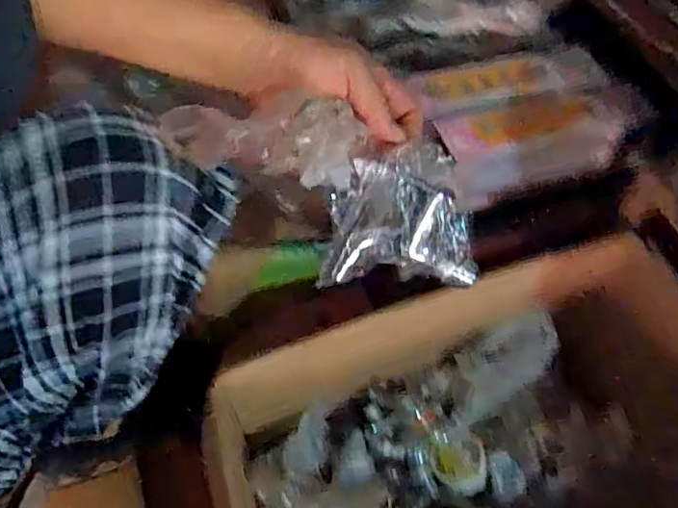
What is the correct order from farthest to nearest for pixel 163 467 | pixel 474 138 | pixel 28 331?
1. pixel 163 467
2. pixel 474 138
3. pixel 28 331

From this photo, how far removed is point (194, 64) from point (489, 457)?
463 millimetres

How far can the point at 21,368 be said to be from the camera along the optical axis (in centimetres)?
31.0

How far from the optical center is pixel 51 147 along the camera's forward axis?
294 mm

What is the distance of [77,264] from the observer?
29.3 cm

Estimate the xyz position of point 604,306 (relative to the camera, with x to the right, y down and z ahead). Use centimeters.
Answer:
(27.0, 5.3, 55.1)

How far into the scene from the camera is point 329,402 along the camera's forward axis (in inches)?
22.73

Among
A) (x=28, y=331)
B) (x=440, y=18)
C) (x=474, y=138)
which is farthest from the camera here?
(x=440, y=18)

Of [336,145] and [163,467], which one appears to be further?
[163,467]

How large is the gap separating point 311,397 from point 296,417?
0.026 meters

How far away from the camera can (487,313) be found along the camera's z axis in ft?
1.924

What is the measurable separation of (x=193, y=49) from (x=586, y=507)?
1.692 ft

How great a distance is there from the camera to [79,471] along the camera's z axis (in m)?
0.624

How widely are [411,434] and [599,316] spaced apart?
0.748 ft

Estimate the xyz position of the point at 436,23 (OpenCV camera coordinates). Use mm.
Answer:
(101, -238, 556)

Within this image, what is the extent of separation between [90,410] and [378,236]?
0.237 meters

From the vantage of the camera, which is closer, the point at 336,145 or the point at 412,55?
the point at 336,145

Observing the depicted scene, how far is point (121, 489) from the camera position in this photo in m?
0.631

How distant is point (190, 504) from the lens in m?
0.634

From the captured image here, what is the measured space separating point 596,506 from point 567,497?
25 millimetres

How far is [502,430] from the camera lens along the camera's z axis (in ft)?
1.832

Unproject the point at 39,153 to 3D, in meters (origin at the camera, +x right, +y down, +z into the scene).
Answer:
(-0.165, -0.055, 0.293)

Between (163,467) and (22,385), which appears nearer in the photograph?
(22,385)
